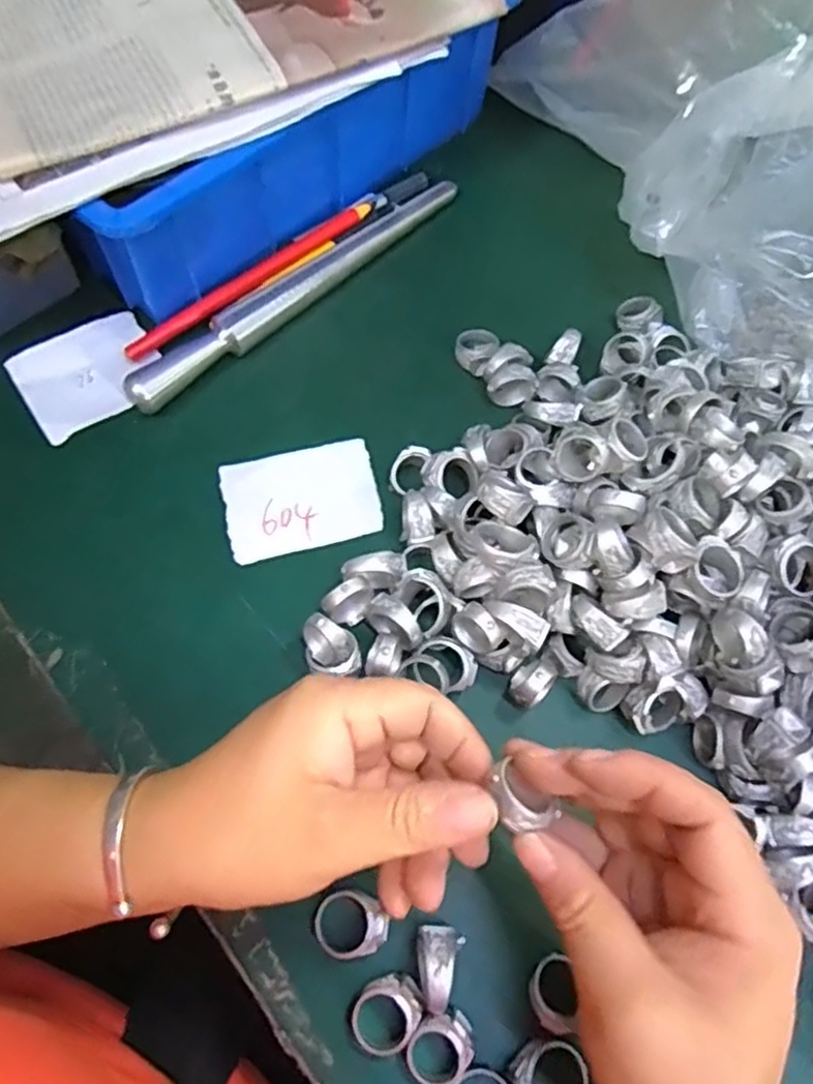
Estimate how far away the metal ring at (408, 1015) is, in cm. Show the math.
Edge pixels: (387, 975), (387, 1058)
Real span ≈ 3.2 cm
Apparent span = 1058 - 975 = 83 px
Focal length ≈ 700 px
Distance from the camera = focal length * real span / apparent span = 700 * 3.2 / 83 = 27.0 cm
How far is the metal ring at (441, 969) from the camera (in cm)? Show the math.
Edge pixels: (449, 926), (427, 1010)
Real span ≈ 3.4 cm
Apparent span = sqrt((449 - 427)^2 + (1010 - 926)^2) = 87 px
Distance from the camera = focal length * real span / apparent span = 700 * 3.4 / 87 = 27.4 cm
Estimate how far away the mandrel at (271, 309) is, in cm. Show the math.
Edge pixels: (132, 405), (449, 180)
Real span ≈ 22.3 cm
Apparent span = sqrt((449 - 132)^2 + (405 - 180)^2) = 389 px
Distance from the camera = focal length * real span / apparent span = 700 * 22.3 / 389 = 40.1 cm
